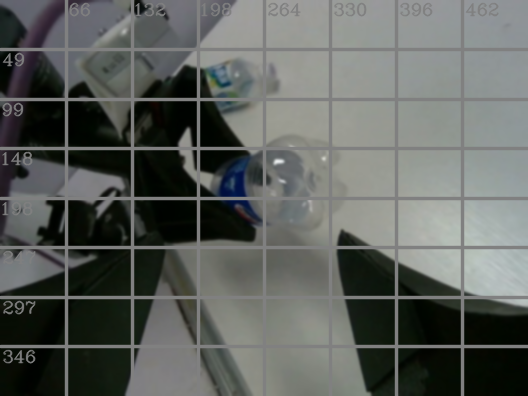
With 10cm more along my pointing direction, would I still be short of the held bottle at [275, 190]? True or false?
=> false
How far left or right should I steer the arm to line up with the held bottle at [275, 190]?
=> 1.3cm to the right
